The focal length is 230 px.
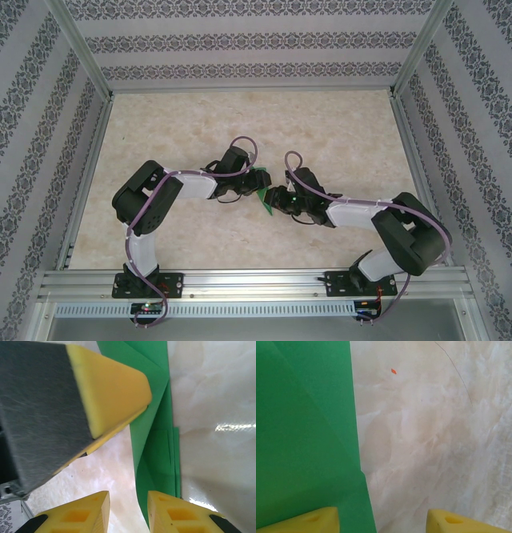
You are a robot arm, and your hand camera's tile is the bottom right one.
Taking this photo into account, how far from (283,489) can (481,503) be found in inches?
9.16

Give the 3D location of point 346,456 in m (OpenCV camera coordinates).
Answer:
(-0.014, 0.007, 0.086)

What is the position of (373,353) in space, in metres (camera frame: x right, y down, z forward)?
(-0.005, -0.038, 0.102)

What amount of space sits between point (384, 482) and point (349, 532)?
0.032m

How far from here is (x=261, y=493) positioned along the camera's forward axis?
0.234ft

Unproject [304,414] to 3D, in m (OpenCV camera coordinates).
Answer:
(-0.025, -0.007, 0.072)

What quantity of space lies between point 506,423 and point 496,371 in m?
0.079

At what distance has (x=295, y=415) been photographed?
7.0 cm

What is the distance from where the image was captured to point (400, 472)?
131mm

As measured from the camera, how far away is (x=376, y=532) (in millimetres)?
112

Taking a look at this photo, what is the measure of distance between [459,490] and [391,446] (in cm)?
10.7

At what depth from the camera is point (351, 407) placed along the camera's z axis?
0.295 feet

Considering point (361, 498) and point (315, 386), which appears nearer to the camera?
point (315, 386)

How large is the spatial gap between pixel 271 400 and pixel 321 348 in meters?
0.025

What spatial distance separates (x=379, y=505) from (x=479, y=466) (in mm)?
146

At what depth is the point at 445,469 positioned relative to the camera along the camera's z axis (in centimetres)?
17.3

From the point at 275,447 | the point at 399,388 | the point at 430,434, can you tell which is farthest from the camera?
the point at 430,434

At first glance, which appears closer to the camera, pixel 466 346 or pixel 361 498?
pixel 361 498

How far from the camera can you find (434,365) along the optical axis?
140 mm

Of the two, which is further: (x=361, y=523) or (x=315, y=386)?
(x=361, y=523)

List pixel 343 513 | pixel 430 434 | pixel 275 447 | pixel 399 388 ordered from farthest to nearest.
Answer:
pixel 430 434
pixel 399 388
pixel 343 513
pixel 275 447

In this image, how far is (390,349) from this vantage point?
0.360ft

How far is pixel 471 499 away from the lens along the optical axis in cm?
22.4
